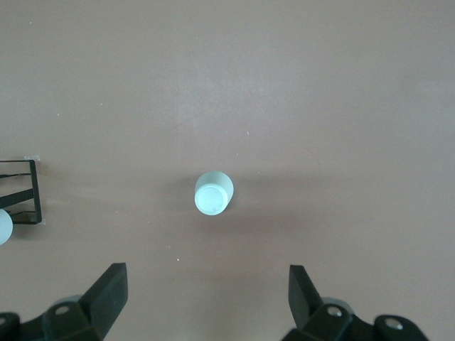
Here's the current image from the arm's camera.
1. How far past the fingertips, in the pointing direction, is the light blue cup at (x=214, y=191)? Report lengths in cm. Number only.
29.4
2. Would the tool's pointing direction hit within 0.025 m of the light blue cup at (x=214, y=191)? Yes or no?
yes
